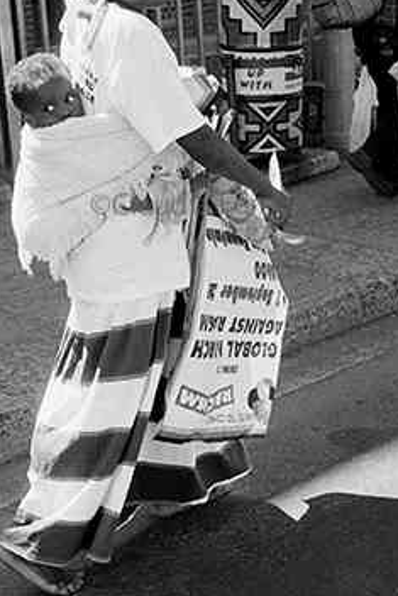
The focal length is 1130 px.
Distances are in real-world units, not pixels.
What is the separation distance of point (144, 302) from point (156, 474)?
63 cm

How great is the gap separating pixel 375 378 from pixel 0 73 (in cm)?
356

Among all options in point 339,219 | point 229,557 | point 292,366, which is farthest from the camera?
point 339,219

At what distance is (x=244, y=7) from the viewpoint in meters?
7.03

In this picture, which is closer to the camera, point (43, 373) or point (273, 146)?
point (43, 373)

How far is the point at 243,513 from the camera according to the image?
3622 mm

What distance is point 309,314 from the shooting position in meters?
5.15

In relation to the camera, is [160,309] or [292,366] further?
[292,366]

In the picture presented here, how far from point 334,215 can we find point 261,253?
3.51 meters

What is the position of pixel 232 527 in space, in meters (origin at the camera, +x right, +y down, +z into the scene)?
(0.10, 0.71, 3.54)

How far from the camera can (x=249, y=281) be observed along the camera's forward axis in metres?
3.28

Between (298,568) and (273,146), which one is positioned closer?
(298,568)

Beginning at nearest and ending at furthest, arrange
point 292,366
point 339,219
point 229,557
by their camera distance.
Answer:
point 229,557, point 292,366, point 339,219

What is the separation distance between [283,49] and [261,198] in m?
4.13

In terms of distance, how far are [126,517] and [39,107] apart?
1286 mm

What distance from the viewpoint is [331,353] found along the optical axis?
200 inches

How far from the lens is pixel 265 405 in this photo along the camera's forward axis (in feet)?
11.2

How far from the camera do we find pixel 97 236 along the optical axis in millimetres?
3039

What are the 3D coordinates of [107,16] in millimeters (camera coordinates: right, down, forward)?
(-238, -735, 2910)

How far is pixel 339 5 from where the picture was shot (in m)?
6.57

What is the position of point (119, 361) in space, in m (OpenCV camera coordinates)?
(-0.22, 0.17, 3.08)

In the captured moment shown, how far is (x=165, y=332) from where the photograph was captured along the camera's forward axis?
3181mm

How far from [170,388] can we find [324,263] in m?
2.74
